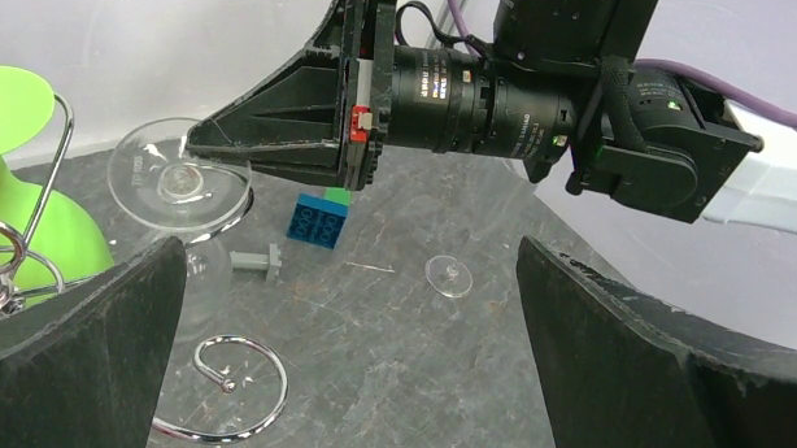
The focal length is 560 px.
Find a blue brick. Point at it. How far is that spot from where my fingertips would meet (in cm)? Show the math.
Where the fingertips would meet: at (354, 250), depth ≈ 14.9 cm
Blue brick: at (319, 213), depth ≈ 69.3 cm
Ahead = object depth - fingertip depth = 69.3 - 14.9 = 54.4 cm
Right of the fingertips ≈ -5.0 cm
Down from the fingertips ≈ 2.3 cm
Distance = sqrt(ahead^2 + right^2 + down^2) = sqrt(54.4^2 + (-5.0)^2 + 2.3^2) = 54.7 cm
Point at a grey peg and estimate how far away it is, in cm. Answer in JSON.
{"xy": [244, 261], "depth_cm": 64.9}
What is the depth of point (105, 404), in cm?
10.0
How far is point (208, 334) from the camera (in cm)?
59.2
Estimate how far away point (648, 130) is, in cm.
28.3
